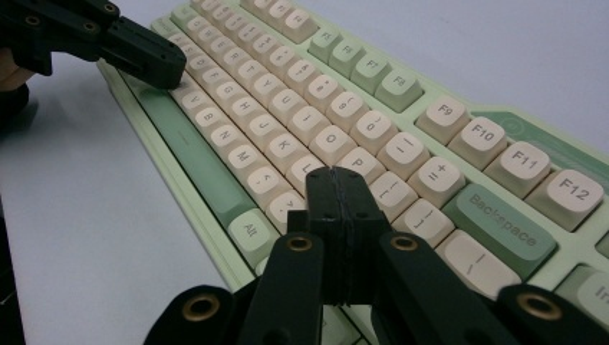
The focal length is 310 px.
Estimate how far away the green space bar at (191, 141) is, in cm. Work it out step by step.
True size ≈ 1.7 cm
Opposite edges: (173, 154), (201, 135)
Size in pixels = √((201 - 173)² + (154 - 135)²) = 34 px
Depth = focal length × true size / size in pixels = 310 × 1.7 / 34 = 15.5 cm
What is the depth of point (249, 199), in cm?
14.7
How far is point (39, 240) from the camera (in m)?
0.18
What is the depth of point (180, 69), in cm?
17.7
